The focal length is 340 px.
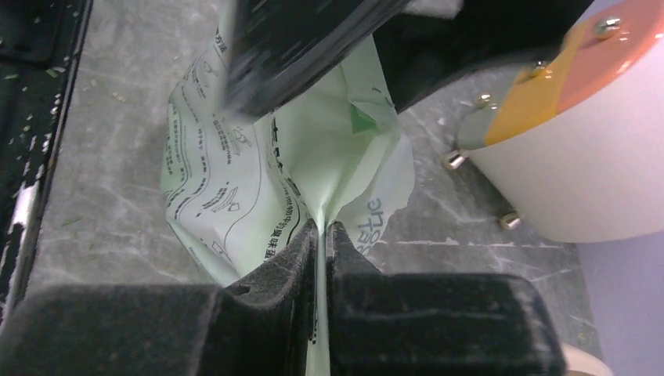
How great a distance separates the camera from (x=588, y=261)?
0.553 meters

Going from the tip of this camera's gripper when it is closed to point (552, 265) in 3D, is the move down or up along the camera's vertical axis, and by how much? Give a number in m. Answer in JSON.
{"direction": "down", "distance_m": 0.105}

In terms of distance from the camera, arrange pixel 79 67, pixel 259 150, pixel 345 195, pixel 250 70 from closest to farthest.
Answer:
pixel 250 70 → pixel 345 195 → pixel 259 150 → pixel 79 67

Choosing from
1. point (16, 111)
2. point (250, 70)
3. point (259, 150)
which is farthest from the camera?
point (16, 111)

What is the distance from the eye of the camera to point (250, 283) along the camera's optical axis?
0.081 meters

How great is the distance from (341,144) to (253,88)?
6.7cm

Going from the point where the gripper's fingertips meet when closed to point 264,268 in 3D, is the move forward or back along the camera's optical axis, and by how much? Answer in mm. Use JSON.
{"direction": "back", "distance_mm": 57}

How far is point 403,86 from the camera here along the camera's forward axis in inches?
6.43

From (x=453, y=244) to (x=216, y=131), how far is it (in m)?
0.344

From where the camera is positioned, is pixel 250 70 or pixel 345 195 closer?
pixel 250 70

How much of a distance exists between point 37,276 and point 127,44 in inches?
8.60

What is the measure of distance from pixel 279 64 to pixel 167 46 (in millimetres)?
320

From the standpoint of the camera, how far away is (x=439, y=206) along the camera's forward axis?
0.451 m

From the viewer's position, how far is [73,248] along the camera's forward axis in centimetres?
26.1

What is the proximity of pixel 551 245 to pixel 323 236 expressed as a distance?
543 millimetres

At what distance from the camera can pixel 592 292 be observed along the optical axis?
0.543 metres

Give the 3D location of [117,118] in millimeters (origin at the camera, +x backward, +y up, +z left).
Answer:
(-302, 61, 198)

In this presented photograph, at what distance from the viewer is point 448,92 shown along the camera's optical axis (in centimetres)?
53.0

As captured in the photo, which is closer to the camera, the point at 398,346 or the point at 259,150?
the point at 398,346

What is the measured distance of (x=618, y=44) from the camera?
31.4 cm

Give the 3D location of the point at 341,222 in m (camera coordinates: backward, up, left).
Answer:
(-0.143, -0.015, -0.001)

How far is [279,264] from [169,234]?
0.782 ft

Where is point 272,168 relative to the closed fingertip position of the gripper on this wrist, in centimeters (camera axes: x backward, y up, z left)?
(-2.0, 2.8, 2.7)

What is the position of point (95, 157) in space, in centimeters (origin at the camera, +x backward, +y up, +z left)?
(-28.6, 2.5, 20.6)

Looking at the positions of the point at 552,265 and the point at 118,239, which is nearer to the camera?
the point at 118,239

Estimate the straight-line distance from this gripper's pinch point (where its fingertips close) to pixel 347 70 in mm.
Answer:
78

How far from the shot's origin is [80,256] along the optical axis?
261 millimetres
